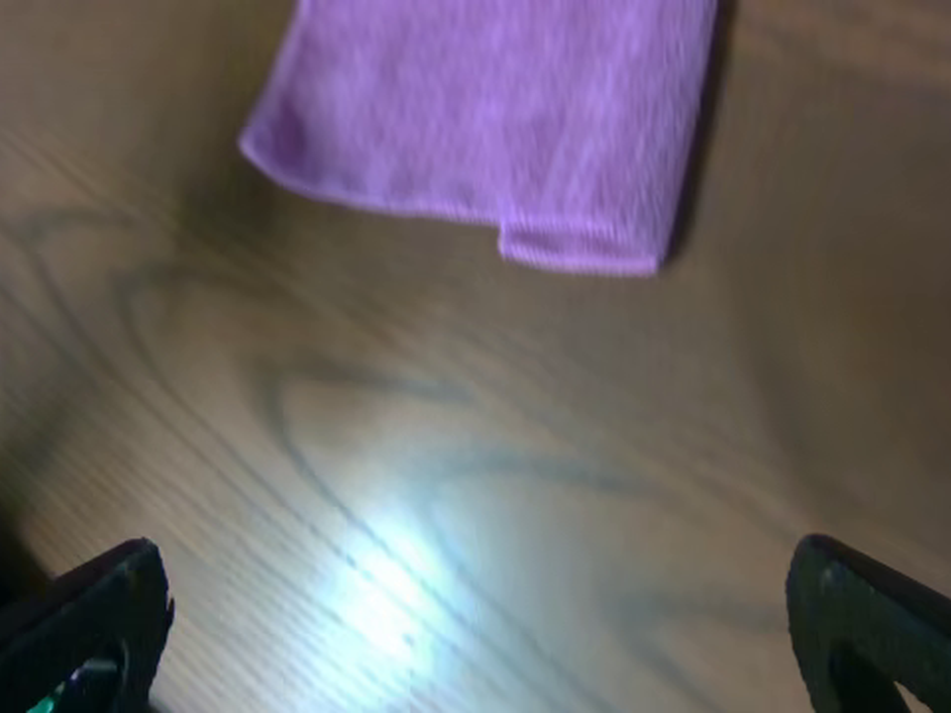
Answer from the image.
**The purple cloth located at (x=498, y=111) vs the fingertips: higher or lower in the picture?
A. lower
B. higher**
B

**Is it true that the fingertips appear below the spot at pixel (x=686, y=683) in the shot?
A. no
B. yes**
A

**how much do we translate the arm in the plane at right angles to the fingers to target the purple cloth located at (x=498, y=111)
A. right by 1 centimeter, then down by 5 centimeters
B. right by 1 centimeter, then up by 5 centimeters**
B

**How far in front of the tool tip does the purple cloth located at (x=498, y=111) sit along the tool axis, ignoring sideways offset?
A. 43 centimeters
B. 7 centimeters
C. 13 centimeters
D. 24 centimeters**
D

